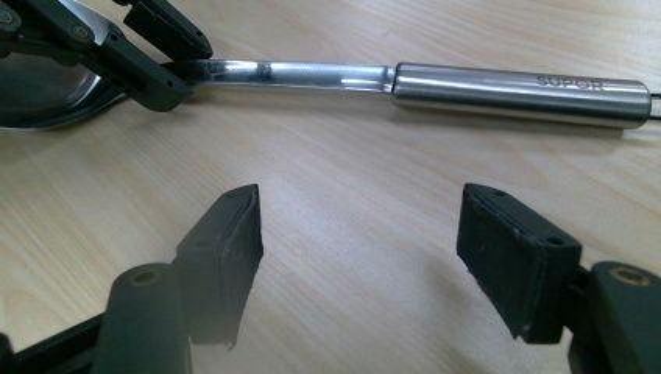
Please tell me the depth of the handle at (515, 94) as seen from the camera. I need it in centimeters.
Looks like 14.1 centimeters.
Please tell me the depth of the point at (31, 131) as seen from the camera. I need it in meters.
Maybe 0.183 meters.
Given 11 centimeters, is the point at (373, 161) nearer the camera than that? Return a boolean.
False
